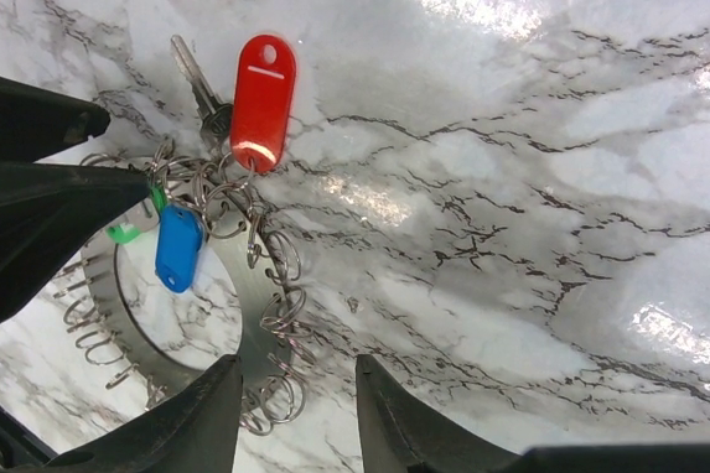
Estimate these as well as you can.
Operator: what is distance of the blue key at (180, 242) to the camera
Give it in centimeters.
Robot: It's 22.2 cm away.
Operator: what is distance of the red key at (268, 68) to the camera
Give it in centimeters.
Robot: It's 17.2 cm away.
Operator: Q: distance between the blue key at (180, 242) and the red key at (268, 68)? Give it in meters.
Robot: They're about 0.087 m apart.
